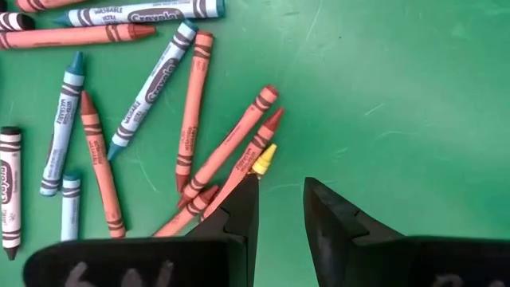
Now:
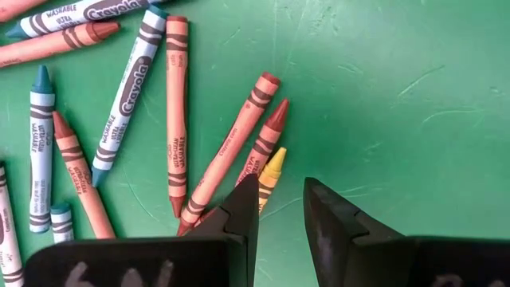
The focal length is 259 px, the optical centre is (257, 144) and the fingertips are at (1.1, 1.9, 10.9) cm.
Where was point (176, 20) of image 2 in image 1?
[205, 34]
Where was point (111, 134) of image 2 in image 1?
[134, 117]
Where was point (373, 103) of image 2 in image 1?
[345, 118]
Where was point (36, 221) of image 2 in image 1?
[47, 185]
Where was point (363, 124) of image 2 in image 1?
[337, 133]
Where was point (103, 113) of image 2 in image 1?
[127, 99]
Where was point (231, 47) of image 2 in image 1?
[243, 61]
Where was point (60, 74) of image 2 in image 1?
[93, 61]
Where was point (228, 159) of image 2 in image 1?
[230, 149]
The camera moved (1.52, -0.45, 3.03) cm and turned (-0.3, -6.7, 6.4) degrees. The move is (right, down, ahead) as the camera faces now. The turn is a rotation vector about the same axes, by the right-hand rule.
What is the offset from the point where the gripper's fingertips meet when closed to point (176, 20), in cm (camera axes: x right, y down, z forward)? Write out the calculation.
In image 1: (205, 34)
Lens distortion: small
With the camera's turn undone = (205, 34) rotated by (0.3, 6.7, -6.4) degrees = (224, 39)
Shift in x = 224 - 176 = 48 px
Pixels from centre = 224 - 257 = -33 px
Depth = (focal length * move right - pixels from centre * move ahead) / shift = (259 * 1.52 - (-33) * 3.03) / 48 = (393.68 - (-99.99)) / 48 = 493.67 / 48 = 10.3 cm
Right of the camera = (x - centre x) * depth / focal length = (176 - 257) * 10.3 / 259 = -3.2 cm
Down from the camera = (y - centre y) * depth / focal length = (20 - 144) * 10.3 / 259 = -4.9 cm
Offset = (right, down, depth) - fingertips = (-3.2, -4.9, 10.3) - (1.1, 1.9, 10.9) = (-4.3, -6.8, -0.6) cm
Is that point where the fingertips would close? no
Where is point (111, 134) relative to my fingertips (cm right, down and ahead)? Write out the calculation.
In image 1: (134, 117)
Lens distortion: small
With the camera's turn undone = (134, 117) rotated by (0.3, 6.7, -6.4) degrees = (167, 129)
Shift in x = 167 - 111 = 56 px
Pixels from centre = 167 - 257 = -90 px
Depth = (focal length * move right - pixels from centre * move ahead) / shift = (259 * 1.52 - (-90) * 3.03) / 56 = (393.68 - (-272.7)) / 56 = 666.38 / 56 = 11.9 cm
Right of the camera = (x - centre x) * depth / focal length = (111 - 257) * 11.9 / 259 = -6.7 cm
Down from the camera = (y - centre y) * depth / focal length = (134 - 144) * 11.9 / 259 = -0.5 cm
Offset = (right, down, depth) - fingertips = (-6.7, -0.5, 11.9) - (1.1, 1.9, 10.9) = (-7.8, -2.4, 1.0) cm
Is that point where the fingertips would close? no
